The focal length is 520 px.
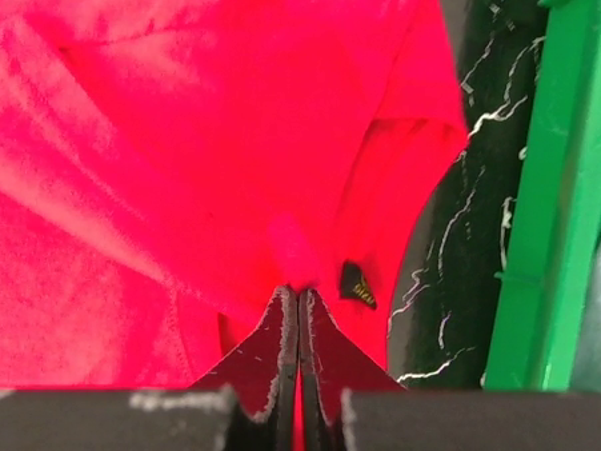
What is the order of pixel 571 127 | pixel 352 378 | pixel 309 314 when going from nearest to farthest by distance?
1. pixel 352 378
2. pixel 309 314
3. pixel 571 127

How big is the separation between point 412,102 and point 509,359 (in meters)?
0.116

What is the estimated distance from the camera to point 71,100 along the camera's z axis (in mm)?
199

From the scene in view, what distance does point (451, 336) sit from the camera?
0.242 metres

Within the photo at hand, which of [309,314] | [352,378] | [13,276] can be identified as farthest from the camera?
[13,276]

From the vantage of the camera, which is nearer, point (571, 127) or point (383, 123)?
point (571, 127)

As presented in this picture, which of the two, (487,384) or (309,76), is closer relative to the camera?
(309,76)

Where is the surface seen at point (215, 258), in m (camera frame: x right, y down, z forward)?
(-0.033, 0.013, 0.200)

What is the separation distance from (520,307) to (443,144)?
0.076 m

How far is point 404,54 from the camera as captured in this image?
217 millimetres

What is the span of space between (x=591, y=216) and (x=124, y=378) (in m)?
0.190

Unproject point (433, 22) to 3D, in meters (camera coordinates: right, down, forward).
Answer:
(0.056, -0.086, 0.220)

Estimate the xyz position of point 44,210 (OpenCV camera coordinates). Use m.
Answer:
(-0.096, -0.006, 0.196)

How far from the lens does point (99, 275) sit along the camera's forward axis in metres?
0.214

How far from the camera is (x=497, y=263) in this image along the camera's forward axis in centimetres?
24.5

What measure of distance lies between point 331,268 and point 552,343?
9.0cm

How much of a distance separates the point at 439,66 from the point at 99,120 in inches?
5.48

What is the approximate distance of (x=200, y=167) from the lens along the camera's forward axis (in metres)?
0.209

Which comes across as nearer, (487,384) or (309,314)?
(309,314)

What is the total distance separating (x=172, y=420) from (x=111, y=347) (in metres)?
0.198

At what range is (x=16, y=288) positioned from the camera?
0.691 ft

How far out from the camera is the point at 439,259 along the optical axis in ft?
0.788

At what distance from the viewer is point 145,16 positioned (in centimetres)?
20.5
